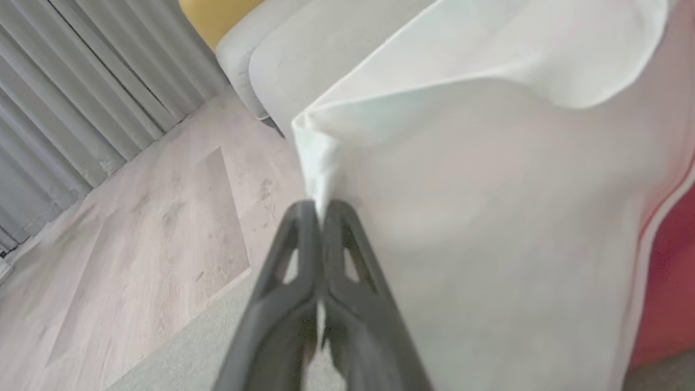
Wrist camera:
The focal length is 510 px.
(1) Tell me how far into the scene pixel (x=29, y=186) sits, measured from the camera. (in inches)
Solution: 129.6 inches.
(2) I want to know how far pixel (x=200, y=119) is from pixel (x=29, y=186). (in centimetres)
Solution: 132.5 centimetres.
